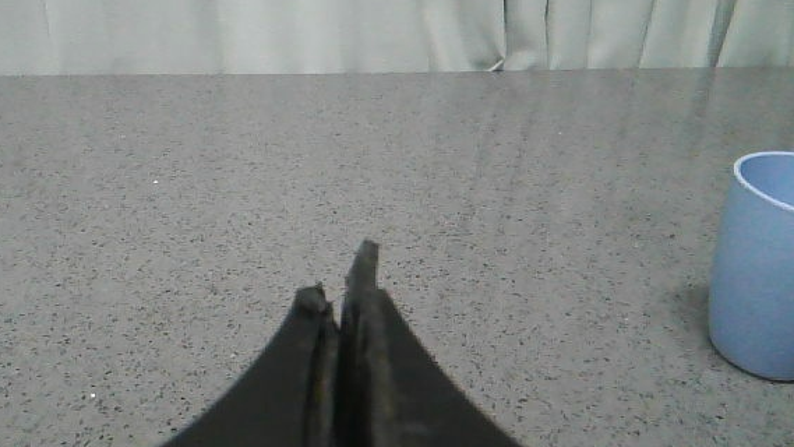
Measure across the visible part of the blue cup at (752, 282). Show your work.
Physical span ≈ 11.5 cm
Edges: (752, 154), (752, 372)
Span in the image = 372 - 154 = 218 px
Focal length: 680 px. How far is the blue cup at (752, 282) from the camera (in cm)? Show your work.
Depth = focal length * physical span / span in the image = 680 * 11.5 / 218 = 35.9 cm
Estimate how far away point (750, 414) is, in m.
0.345
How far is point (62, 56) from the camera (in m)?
0.772
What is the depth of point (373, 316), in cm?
10.4
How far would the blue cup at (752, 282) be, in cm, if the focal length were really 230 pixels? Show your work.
Depth = focal length * physical span / span in the image = 230 * 11.5 / 218 = 12.1 cm
